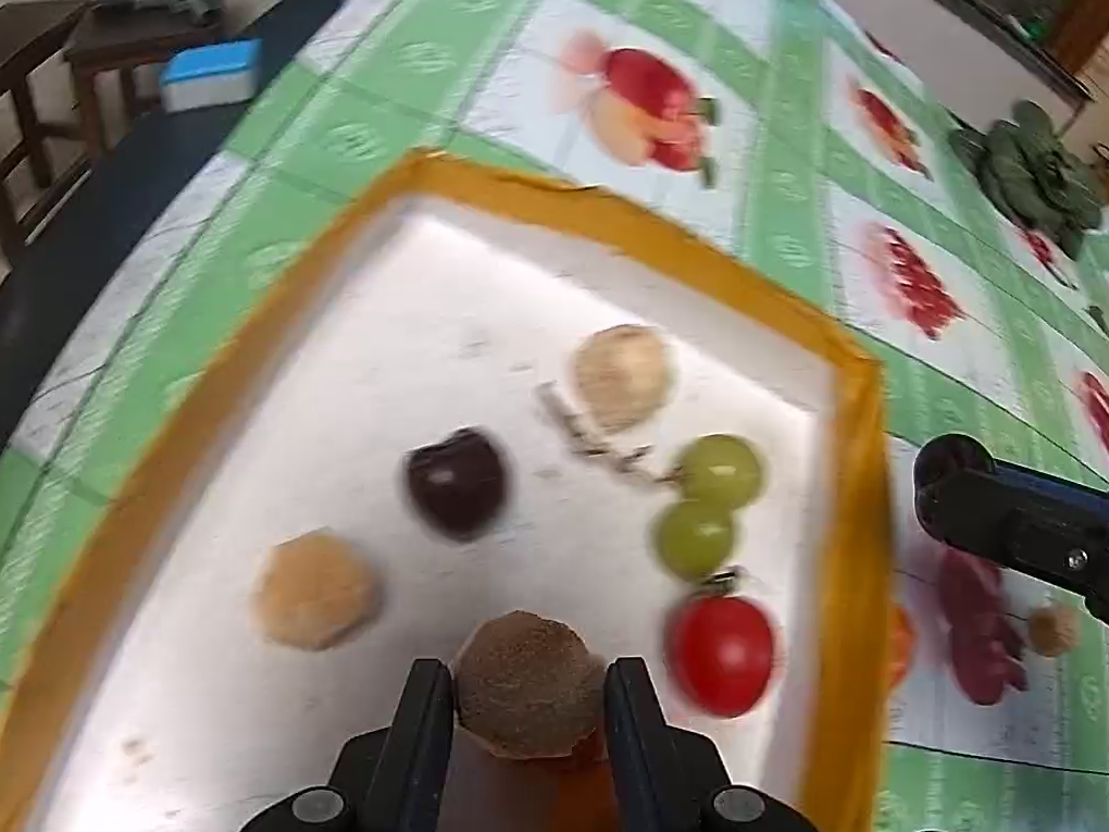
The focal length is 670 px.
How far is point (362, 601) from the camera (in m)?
0.16
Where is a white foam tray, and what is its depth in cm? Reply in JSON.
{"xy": [451, 250], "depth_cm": 23.0}
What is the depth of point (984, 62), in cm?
90.7
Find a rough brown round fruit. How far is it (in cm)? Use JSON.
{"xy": [530, 702], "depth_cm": 11.7}
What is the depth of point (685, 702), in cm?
18.7
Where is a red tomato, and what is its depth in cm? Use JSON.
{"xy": [723, 653], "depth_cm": 17.0}
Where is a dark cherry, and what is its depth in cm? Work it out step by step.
Pixel: (453, 484)
Edge pixels: (415, 509), (508, 464)
Size in the image = sqrt((508 - 415)**2 + (509 - 464)**2) = 103 px
Real size ~ 2.8 cm
Depth = focal length * real size / size in the image = 670 * 2.8 / 103 = 18.2 cm
